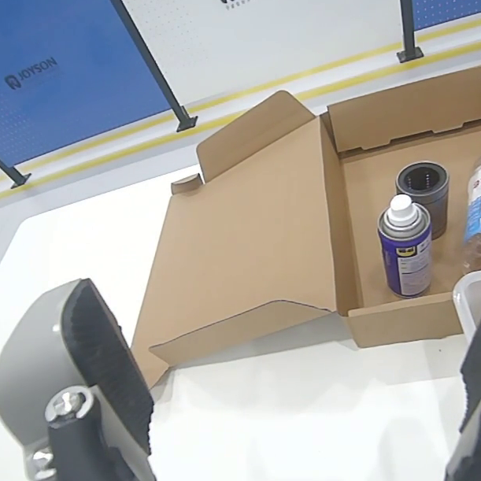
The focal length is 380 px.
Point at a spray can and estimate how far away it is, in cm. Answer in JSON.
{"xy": [406, 232], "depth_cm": 31.0}
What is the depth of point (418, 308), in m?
0.308
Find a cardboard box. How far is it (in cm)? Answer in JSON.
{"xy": [270, 241], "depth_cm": 41.9}
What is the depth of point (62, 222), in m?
0.672
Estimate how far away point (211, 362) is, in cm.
41.0
